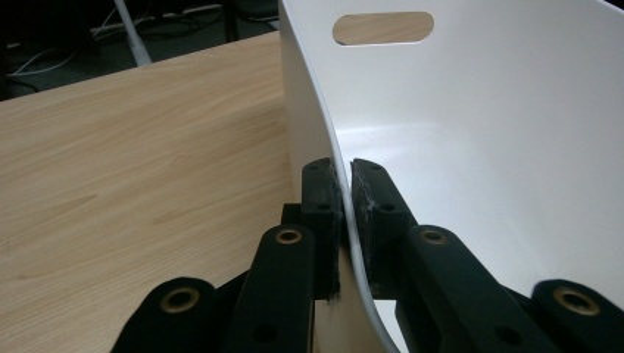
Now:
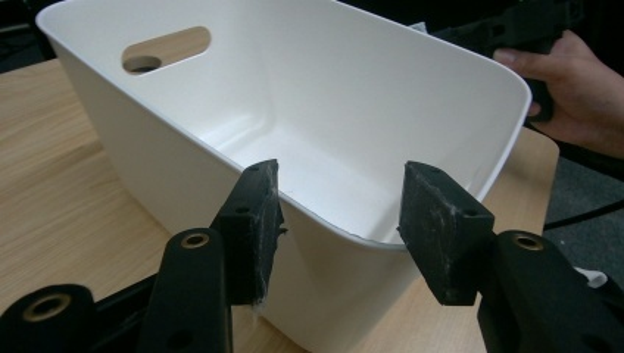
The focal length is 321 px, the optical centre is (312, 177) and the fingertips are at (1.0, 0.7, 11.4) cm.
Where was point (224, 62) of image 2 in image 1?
[432, 55]
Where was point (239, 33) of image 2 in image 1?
[464, 24]
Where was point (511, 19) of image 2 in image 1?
out of view
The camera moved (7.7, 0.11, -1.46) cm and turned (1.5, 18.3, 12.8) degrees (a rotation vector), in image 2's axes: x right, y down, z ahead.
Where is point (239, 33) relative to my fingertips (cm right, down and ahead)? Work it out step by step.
In image 1: (464, 24)
Lens distortion: small
With the camera's turn undone = (464, 24) rotated by (-1.5, -18.3, -12.8) degrees = (319, 29)
Shift in x = 319 - 239 = 80 px
Pixels from centre = 319 - 312 = 7 px
Depth = (focal length · move right - pixels from centre · move ahead) / shift = (321 · 7.7 - 7 · (-1.46)) / 80 = (2471.7 - (-10.22)) / 80 = 2481.92 / 80 = 31.0 cm
Right of the camera = (x - centre x) · depth / focal length = (239 - 312) · 31.0 / 321 = -7.0 cm
Down from the camera = (y - centre y) · depth / focal length = (33 - 177) · 31.0 / 321 = -13.9 cm
From the fingertips = (right, down, depth) - fingertips = (-7.0, -13.9, 31.0) - (1.0, 0.7, 11.4) = (-8.0, -14.6, 19.6) cm
Between the fingers? no
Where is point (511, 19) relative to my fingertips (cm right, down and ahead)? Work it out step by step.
In image 1: out of view, so can't triangulate
Depth by eye ≈ 26.0 cm
Right of the camera ≈ 16.4 cm
Down from the camera ≈ -12.9 cm
From the fingertips = (right, down, depth) - fingertips = (16.4, -12.9, 26.0) - (1.0, 0.7, 11.4) = (15.4, -13.6, 14.6) cm
Between the fingers? no
